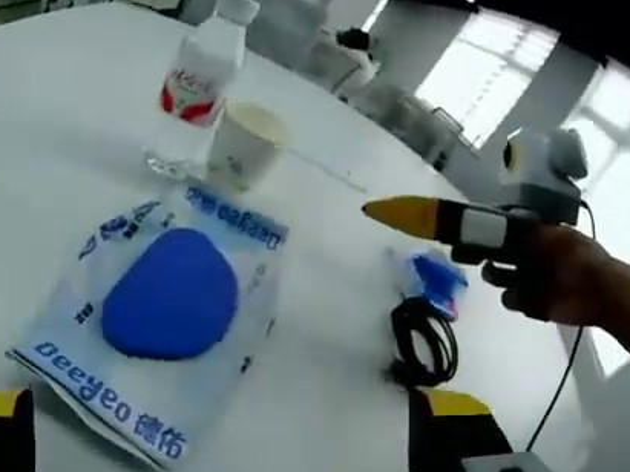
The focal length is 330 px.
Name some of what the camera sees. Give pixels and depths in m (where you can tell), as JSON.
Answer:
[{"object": "paper cup", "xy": [247, 144], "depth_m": 0.264}, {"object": "black cable", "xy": [423, 345]}, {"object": "blue-and-white packet", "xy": [161, 319], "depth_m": 0.174}]

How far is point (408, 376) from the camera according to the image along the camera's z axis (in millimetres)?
286

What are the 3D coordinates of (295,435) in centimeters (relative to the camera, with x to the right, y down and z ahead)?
(-0.6, 13.1, 18.6)

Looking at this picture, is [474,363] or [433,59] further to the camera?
[433,59]

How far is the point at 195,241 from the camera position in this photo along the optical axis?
0.232m

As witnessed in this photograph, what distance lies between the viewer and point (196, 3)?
0.913m

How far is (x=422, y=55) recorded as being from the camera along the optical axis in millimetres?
4265

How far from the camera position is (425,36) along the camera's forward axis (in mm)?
4283

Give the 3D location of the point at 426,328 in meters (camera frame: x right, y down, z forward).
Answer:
(0.137, 0.106, 0.361)

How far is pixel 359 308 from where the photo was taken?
1.028ft

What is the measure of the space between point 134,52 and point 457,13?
204.93 inches

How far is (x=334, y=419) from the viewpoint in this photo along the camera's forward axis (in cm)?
21.3

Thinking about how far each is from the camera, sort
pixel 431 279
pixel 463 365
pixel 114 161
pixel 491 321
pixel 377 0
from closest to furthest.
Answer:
pixel 114 161
pixel 463 365
pixel 431 279
pixel 491 321
pixel 377 0

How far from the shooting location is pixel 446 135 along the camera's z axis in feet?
5.191

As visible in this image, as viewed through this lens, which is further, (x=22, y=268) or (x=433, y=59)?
(x=433, y=59)

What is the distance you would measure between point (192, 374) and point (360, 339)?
16.5 cm

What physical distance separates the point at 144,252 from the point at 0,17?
385.3 centimetres

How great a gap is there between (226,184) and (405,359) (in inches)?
9.58
